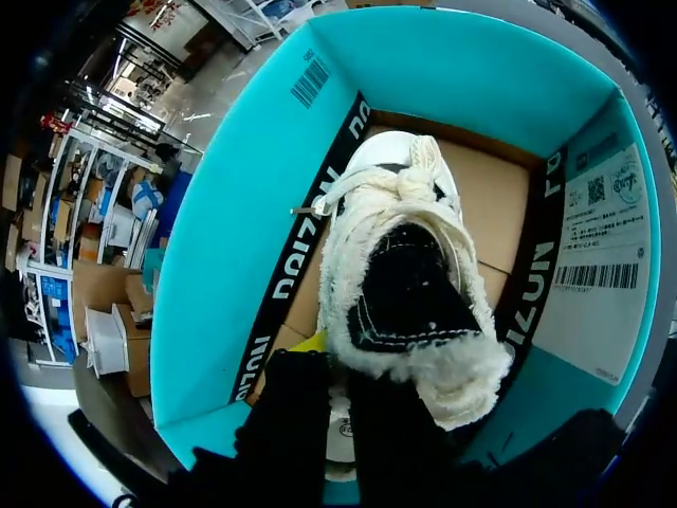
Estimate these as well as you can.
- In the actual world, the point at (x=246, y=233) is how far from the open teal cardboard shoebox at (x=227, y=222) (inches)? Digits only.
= 0.6
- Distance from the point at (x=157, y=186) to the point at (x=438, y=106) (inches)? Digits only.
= 83.5
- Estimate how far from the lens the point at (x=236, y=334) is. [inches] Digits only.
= 5.8
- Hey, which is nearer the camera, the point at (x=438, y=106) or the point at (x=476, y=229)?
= point at (x=438, y=106)
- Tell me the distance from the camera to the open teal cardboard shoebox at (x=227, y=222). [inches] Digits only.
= 4.5
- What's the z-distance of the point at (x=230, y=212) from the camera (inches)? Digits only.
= 4.5
